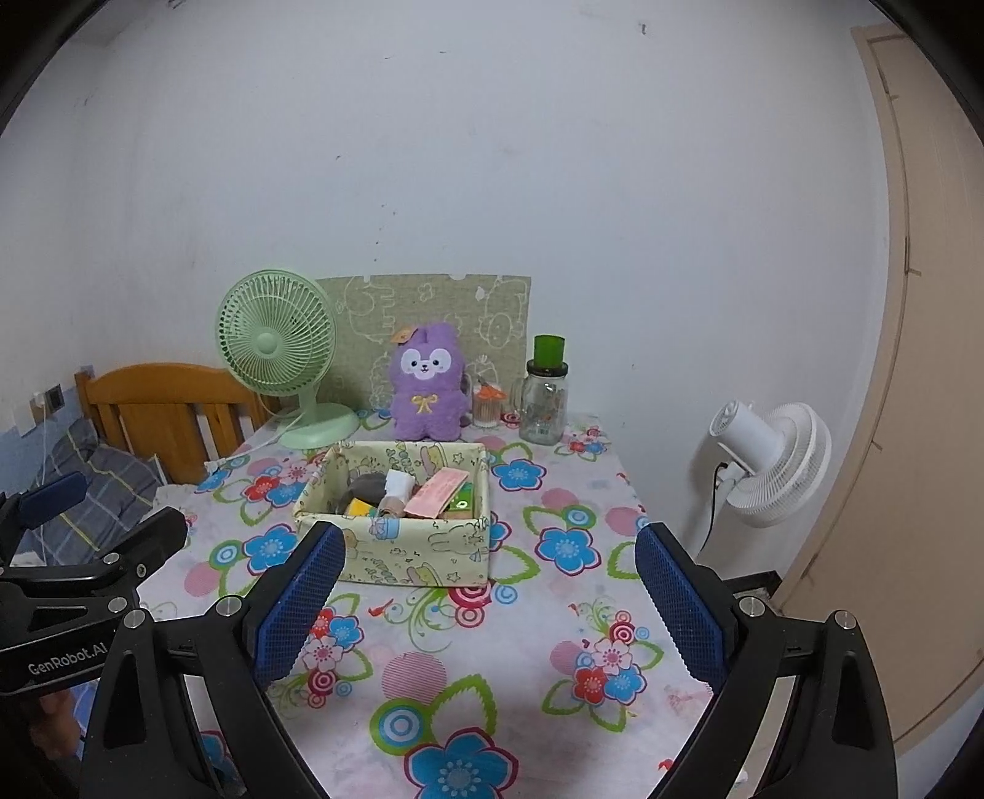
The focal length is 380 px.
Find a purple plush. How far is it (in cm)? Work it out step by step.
Position in the image: (428, 406)
Opposite edges: (391, 383), (461, 381)
Size in the image = √((461 − 391)² + (383 − 381)²) = 70 px
True size ≈ 12.8 cm
Depth = focal length × true size / size in the image = 380 × 12.8 / 70 = 69.5 cm
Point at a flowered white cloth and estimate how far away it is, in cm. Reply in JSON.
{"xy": [548, 681], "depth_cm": 27.6}
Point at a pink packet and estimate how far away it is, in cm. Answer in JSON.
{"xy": [442, 487], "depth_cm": 42.4}
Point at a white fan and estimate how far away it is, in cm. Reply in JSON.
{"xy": [780, 453], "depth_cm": 59.7}
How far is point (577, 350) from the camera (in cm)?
74.4
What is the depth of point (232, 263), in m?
0.652
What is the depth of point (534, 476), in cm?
58.3
